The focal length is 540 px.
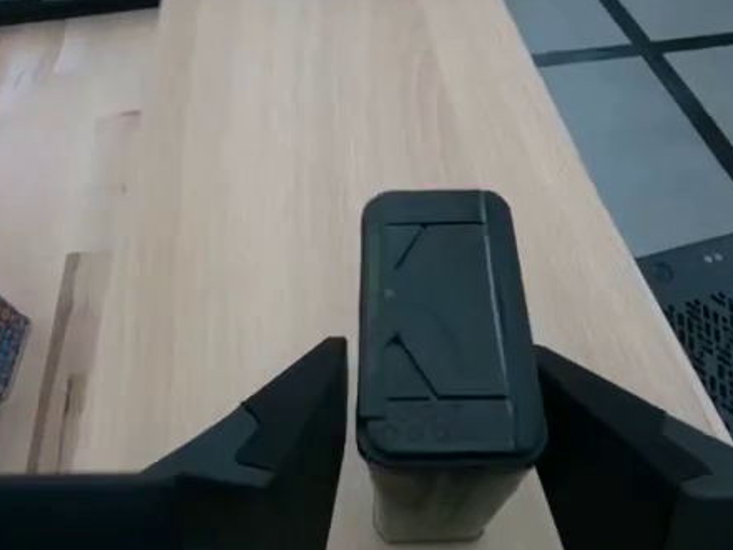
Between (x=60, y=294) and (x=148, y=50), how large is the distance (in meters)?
0.289

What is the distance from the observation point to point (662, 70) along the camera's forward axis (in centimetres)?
168.9

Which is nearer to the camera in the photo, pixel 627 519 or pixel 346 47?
pixel 627 519

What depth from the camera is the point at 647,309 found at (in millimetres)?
186

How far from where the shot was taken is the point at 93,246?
0.405 metres

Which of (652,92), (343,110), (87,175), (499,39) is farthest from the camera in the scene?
(652,92)

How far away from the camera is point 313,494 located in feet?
0.246

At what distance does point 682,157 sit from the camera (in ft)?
4.829

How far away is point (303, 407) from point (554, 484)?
4.5 centimetres

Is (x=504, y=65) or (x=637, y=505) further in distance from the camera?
(x=504, y=65)

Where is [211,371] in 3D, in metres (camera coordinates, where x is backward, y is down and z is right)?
(-0.182, 0.032, -0.052)

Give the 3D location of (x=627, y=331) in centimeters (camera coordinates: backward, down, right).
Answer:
(-18.2, 2.0, 9.0)

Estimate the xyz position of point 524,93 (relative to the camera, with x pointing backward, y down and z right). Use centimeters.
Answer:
(-25.6, -8.8, 7.6)

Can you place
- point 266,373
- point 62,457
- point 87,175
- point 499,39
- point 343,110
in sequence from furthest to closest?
point 87,175
point 62,457
point 499,39
point 343,110
point 266,373

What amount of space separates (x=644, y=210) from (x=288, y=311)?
1.413 m

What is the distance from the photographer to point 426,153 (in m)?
0.235

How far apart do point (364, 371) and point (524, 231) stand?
5.65 inches

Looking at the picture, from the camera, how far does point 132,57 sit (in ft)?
1.767

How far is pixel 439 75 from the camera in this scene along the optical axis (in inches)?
10.49

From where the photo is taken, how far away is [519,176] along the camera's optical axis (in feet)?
0.738

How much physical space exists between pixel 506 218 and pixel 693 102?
1862 mm

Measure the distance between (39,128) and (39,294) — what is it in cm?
18.6
